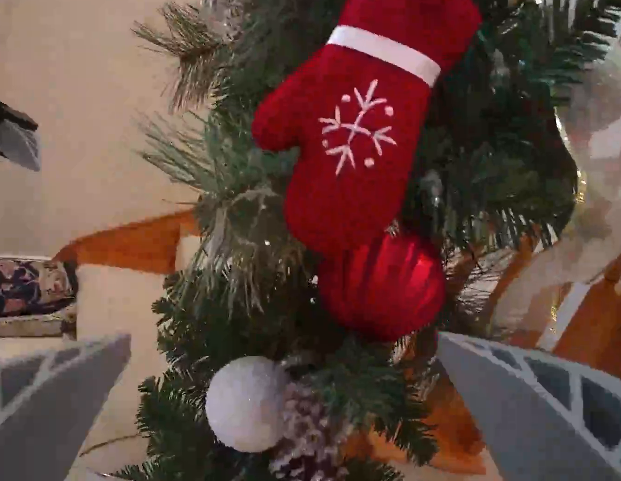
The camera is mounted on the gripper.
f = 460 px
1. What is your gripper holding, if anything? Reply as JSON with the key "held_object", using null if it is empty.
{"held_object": null}
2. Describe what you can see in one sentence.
A decorated Christmas tree fills the middle of the view, with a red mitten ornament, a shiny red bauble, a white ball and a frosted pine cone among its green branches.
3. Give me the depth of the ribbed red ball at (382, 286). Report lengths in inches.
9.9
4. Figure out whether the point at (151, 20) or the point at (396, 165) is nearer the camera.
point at (396, 165)
5. Distance to the point at (152, 390) exceeds distance to the point at (234, 12) by how much in inches?
5.0
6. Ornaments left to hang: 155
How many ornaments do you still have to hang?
155 ornaments
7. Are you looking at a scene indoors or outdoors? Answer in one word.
Indoors
